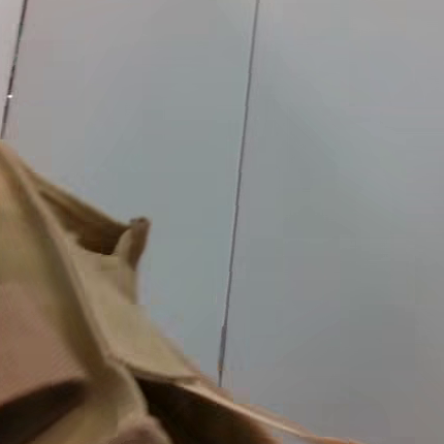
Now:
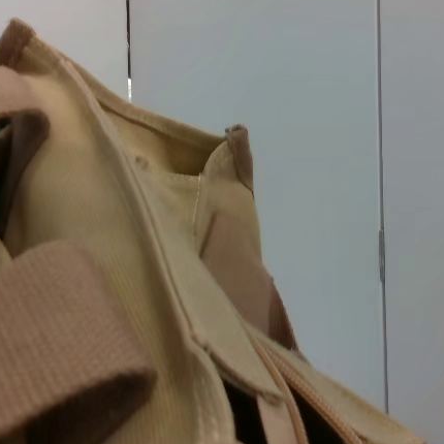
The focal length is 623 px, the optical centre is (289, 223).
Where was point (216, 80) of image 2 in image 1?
[89, 168]
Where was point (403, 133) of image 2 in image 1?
[254, 242]
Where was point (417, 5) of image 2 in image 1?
[277, 140]
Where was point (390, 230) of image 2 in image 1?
[233, 325]
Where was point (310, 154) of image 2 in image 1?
[170, 248]
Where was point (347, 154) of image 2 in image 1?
[203, 253]
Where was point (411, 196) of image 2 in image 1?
[254, 296]
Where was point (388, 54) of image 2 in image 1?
[249, 174]
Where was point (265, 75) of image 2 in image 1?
[138, 173]
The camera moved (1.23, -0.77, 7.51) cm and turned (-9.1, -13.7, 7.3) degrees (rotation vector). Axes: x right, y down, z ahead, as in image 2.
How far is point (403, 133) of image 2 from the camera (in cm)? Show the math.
Match in image 1: (254, 242)
Lens distortion: small
With the camera's turn undone = (254, 242) rotated by (9.1, 13.7, -7.3) degrees = (401, 137)
Parallax in y = 137 − 133 = 4 px, too small to triangulate
Estimated depth ≈ 55.9 cm
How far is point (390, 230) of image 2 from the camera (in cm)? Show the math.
Match in image 1: (233, 325)
Lens distortion: small
With the camera's turn undone = (233, 325) rotated by (9.1, 13.7, -7.3) degrees = (390, 222)
Parallax in y = 222 − 230 = -8 px, too small to triangulate
Estimated depth ≈ 57.3 cm
